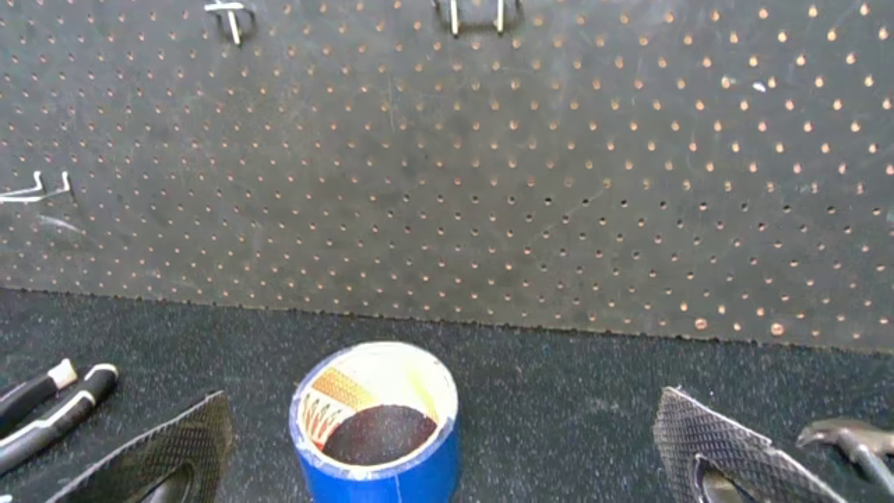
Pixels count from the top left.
Is the tape roll @ (x=373, y=418) left or right of the robot hand? left
To point my fingers straight at the tape roll @ (x=373, y=418), up or down in my image? down
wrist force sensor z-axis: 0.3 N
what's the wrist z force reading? 0.3 N
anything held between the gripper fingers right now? No, the fingers are open with nothing between them.
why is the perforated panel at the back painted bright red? It isn't red, the perforated panel is dark grey.
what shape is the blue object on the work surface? It's a short hollow cylinder with an open round top.
